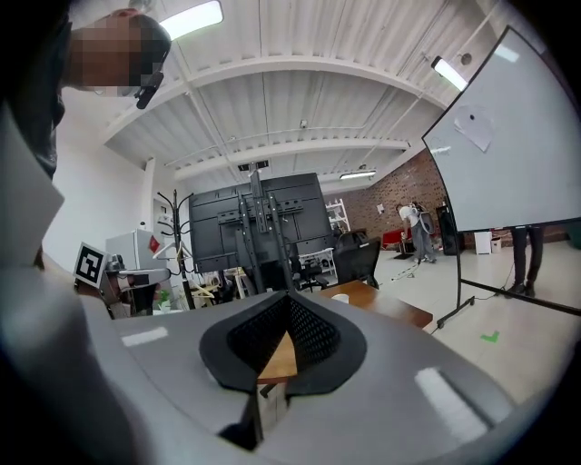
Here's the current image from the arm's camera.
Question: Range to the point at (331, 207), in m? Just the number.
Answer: 3.78

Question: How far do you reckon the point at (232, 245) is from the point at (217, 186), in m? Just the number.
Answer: 2.63

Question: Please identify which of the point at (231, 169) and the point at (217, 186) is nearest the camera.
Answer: point at (231, 169)

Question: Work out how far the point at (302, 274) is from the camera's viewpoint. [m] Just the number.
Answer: 2.57

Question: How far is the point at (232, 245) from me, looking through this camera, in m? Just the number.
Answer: 0.96

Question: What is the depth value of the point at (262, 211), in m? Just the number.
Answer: 0.95

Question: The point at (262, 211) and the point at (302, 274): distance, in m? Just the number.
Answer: 1.98

